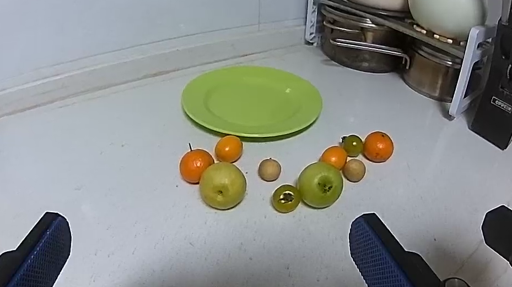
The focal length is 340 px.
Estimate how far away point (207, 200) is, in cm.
34.6
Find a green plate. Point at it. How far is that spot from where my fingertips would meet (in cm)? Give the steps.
Where the fingertips would meet: at (210, 207), depth ≈ 13.1 cm
Green plate: at (246, 101), depth ≈ 54.6 cm
Ahead = object depth - fingertip depth = 54.6 - 13.1 = 41.5 cm
Right of the fingertips ≈ 5.7 cm
Down from the fingertips ≈ -6.3 cm
Straight-line distance = √(ahead² + right² + down²) = √(41.5² + 5.7² + (-6.3)²) = 42.4 cm
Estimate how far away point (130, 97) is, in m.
0.579
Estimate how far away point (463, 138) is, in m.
0.443
